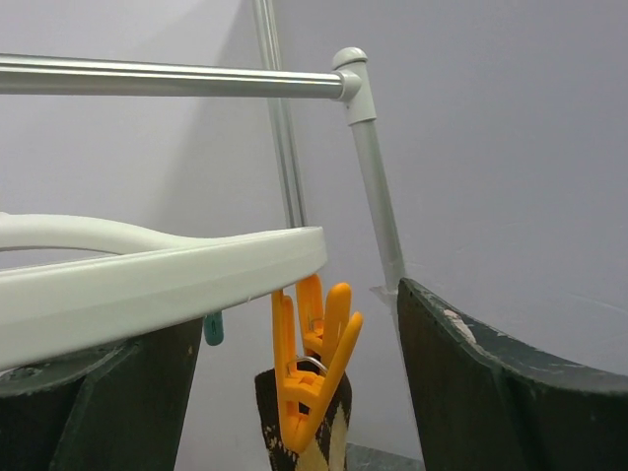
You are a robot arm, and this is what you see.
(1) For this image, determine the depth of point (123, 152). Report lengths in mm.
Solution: 586
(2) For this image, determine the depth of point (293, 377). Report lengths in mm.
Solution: 167
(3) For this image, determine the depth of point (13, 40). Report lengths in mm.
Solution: 514
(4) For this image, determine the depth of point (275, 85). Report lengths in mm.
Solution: 314
